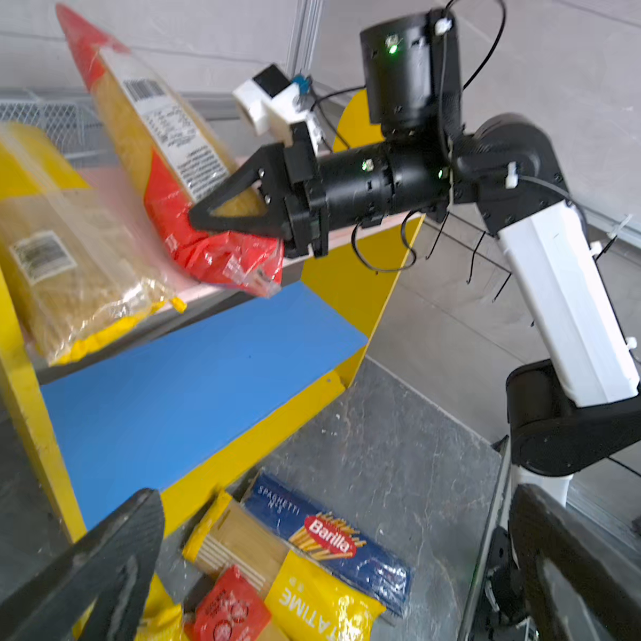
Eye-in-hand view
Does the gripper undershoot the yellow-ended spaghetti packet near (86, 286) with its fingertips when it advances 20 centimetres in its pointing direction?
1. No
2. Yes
1
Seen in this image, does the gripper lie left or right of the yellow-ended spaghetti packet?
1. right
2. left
1
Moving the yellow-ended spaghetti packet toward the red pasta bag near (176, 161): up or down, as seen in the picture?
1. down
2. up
2
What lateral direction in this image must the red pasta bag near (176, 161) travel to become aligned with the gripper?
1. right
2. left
1
